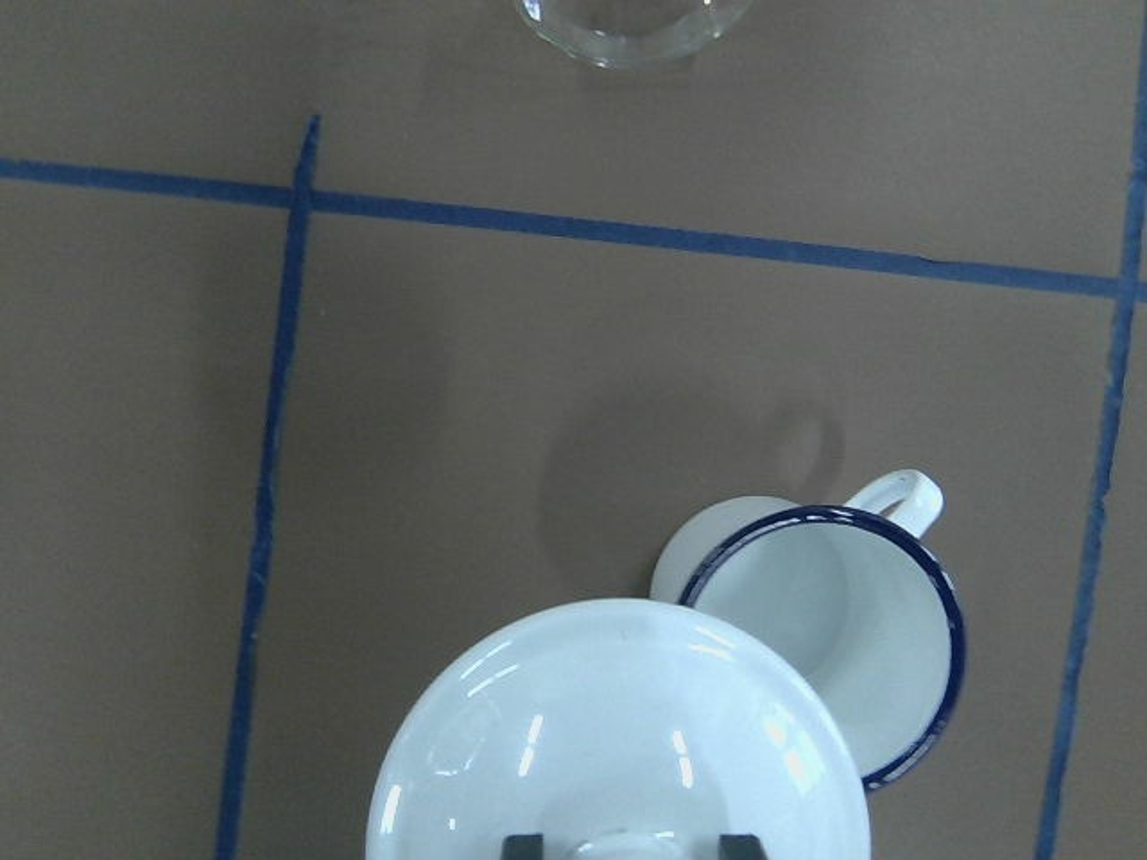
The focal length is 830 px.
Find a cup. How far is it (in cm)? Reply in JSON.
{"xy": [837, 586], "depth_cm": 35.2}
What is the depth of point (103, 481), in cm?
38.8
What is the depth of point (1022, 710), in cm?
40.5
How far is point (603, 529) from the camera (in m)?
0.395
